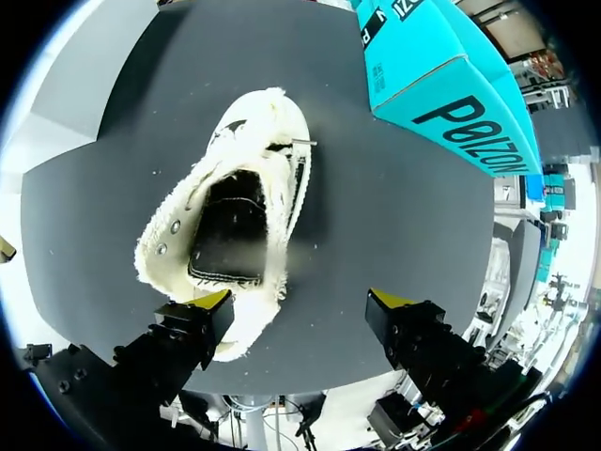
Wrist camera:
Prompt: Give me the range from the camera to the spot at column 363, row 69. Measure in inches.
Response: About 8.4 inches from the camera.

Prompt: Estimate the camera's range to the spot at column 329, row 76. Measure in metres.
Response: The spot at column 329, row 76 sits about 0.203 metres away.

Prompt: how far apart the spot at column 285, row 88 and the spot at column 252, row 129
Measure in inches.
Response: ~4.7 inches

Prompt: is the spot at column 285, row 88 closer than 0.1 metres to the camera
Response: No.

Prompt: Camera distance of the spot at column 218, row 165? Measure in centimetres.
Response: Roughly 11.1 centimetres from the viewpoint.

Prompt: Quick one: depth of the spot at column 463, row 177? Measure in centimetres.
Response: I'd estimate 27.2 centimetres.

